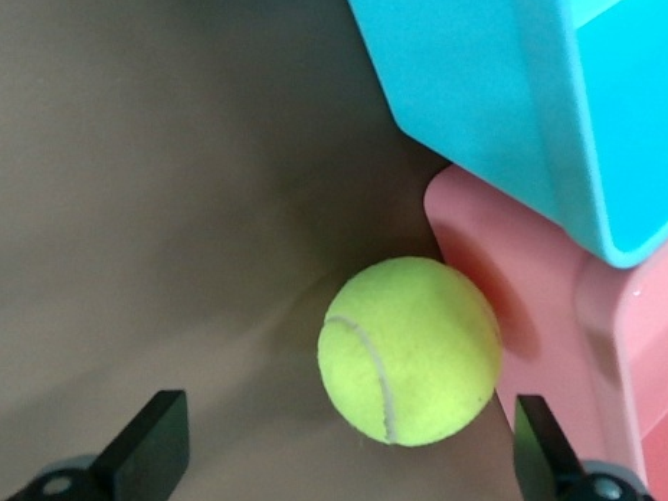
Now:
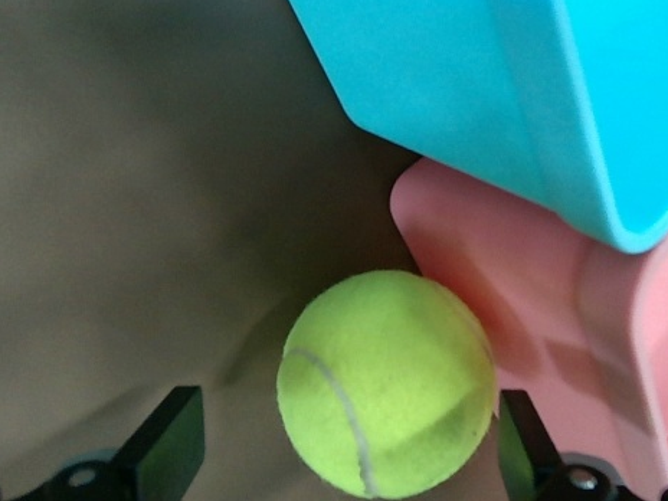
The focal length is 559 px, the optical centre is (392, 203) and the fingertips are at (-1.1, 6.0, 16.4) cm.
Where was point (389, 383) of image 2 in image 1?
[414, 351]
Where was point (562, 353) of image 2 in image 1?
[558, 344]
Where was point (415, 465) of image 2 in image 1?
[429, 419]
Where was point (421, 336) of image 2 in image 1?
[443, 315]
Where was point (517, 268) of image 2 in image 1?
[527, 267]
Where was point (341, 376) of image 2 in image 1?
[376, 342]
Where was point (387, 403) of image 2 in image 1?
[412, 367]
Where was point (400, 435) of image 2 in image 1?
[420, 394]
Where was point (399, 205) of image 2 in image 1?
[431, 200]
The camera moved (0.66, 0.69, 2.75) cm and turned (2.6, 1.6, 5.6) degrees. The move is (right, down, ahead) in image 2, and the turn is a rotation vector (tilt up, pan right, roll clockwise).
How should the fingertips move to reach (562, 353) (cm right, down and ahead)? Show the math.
Match in image 1: (558, 344)
Lens distortion: small
With the camera's turn undone = (558, 344) rotated by (-2.6, -1.6, -5.6) degrees = (557, 354)
Disparity in x = 557 - 562 = -5 px, too small to triangulate
Estimated depth ≈ 15.1 cm
Right of the camera = (x - centre x) × depth / focal length = (562 - 392) × 15.1 / 559 = 4.6 cm
Down from the camera = (y - centre y) × depth / focal length = (353 - 203) × 15.1 / 559 = 4.1 cm
From the fingertips = (right, down, depth) - fingertips = (4.6, 4.1, 15.1) - (-1.1, 6.0, 16.4) = (5.7, -1.9, -1.3) cm
Between the fingers? no
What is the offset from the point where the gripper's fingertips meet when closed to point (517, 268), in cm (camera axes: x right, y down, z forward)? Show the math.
Match in image 1: (527, 267)
Lens distortion: small, but the parallax is too slight for a reliable depth
Estimated depth ≈ 14.5 cm
Right of the camera = (x - centre x) × depth / focal length = (517 - 392) × 14.5 / 559 = 3.2 cm
Down from the camera = (y - centre y) × depth / focal length = (268 - 203) × 14.5 / 559 = 1.7 cm
From the fingertips = (right, down, depth) - fingertips = (3.2, 1.7, 14.5) - (-1.1, 6.0, 16.4) = (4.3, -4.3, -1.9) cm
Between the fingers? no
